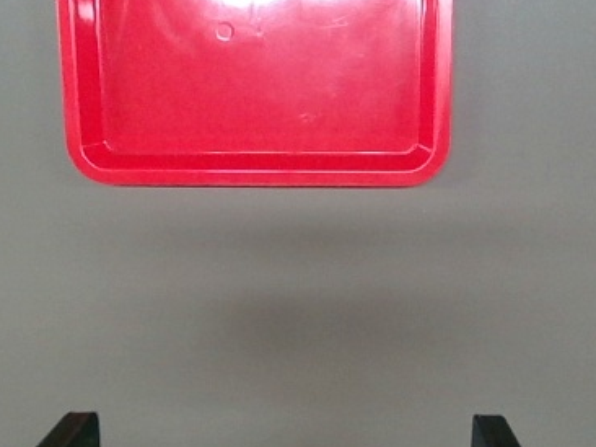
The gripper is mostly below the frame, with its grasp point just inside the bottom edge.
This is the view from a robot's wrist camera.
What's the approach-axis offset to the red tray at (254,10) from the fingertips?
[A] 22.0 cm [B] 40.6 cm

[B]

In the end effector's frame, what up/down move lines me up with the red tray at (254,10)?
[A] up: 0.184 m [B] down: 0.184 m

[A]

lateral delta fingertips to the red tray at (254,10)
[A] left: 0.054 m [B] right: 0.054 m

[A]

